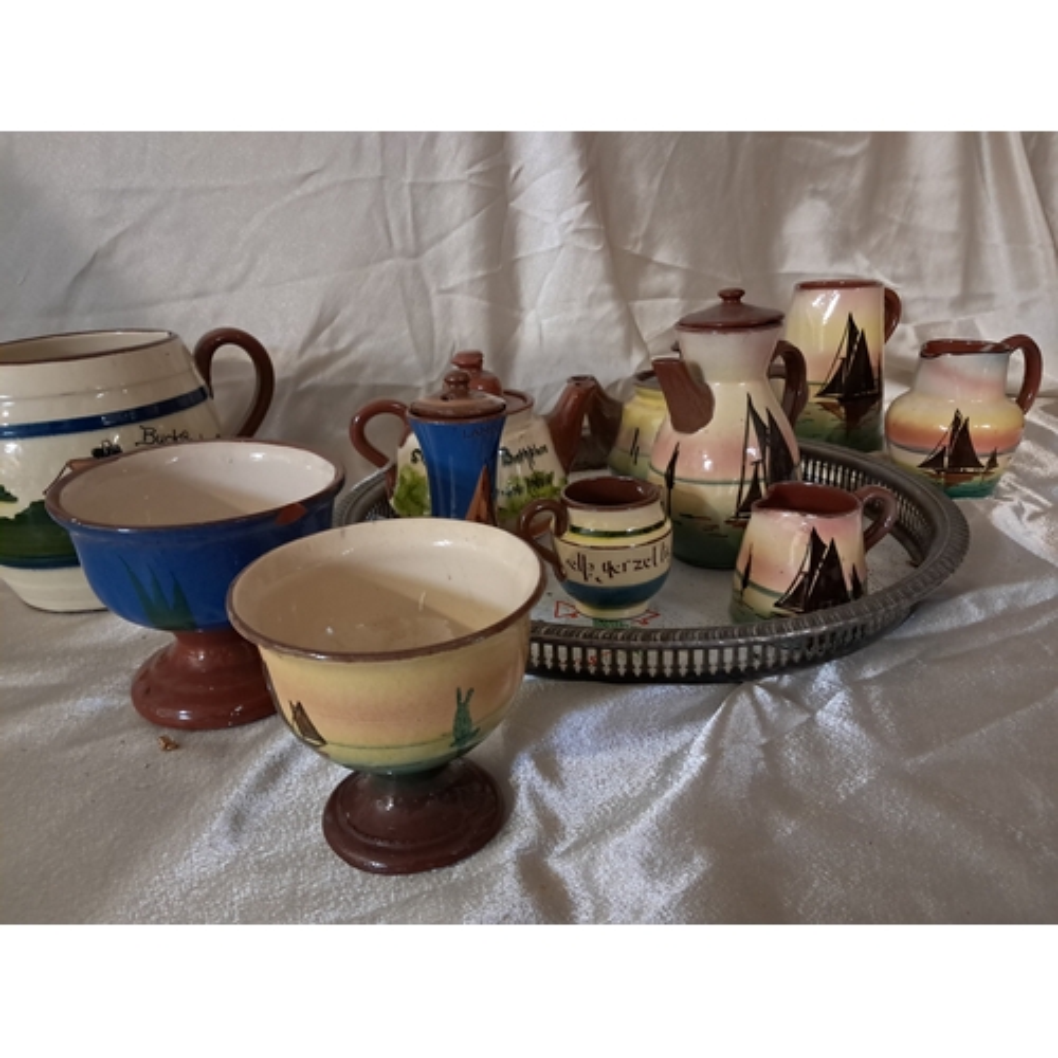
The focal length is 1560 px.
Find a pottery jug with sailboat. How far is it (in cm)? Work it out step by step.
Position in the image: (724, 426)
Opposite edges: (703, 566), (743, 293)
Apparent size = √((743 − 703)² + (566 − 293)²) = 276 px
Physical size ≈ 13.9 cm
Depth = focal length × physical size ÷ apparent size = 1560 × 13.9 ÷ 276 = 78.6 cm
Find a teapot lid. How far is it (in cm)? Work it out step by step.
Position in the image: (731, 314)
Opposite edges: (680, 320), (779, 312)
Apparent size = √((779 − 680)² + (320 − 312)²) = 99 px
Physical size ≈ 5.0 cm
Depth = focal length × physical size ÷ apparent size = 1560 × 5.0 ÷ 99 = 78.8 cm
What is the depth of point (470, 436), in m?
0.718
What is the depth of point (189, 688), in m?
0.720
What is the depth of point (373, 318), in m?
0.998
